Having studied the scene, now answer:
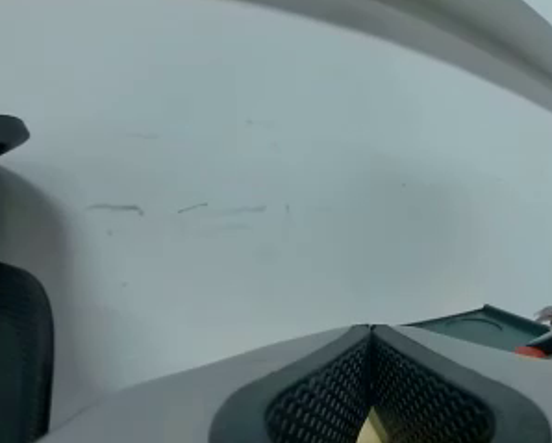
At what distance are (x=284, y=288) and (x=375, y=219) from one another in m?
0.187

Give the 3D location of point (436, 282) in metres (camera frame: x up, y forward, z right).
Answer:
(-0.130, 0.484, 0.304)

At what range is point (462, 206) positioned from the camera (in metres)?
0.497

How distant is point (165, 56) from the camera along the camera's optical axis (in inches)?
14.94

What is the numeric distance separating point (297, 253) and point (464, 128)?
45.7 cm

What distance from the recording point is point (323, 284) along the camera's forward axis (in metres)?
0.438

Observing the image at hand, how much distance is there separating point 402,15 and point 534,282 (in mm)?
806

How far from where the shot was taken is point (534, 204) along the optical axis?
566 millimetres

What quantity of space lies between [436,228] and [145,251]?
0.492 meters

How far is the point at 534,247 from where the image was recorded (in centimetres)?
56.5

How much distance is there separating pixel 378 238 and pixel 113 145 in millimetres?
425

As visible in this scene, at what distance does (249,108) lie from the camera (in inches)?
16.03

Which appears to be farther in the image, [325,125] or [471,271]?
[471,271]

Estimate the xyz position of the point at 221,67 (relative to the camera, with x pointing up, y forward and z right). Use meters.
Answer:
(0.225, 0.396, -0.093)

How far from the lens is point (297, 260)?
0.429 metres

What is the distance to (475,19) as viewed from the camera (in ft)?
1.540

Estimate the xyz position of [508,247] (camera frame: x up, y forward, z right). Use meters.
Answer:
(-0.084, 0.535, 0.563)

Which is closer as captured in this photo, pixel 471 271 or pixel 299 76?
pixel 299 76

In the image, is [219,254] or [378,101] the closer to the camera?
[219,254]

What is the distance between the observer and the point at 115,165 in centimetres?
37.6

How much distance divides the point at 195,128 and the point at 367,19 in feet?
1.264
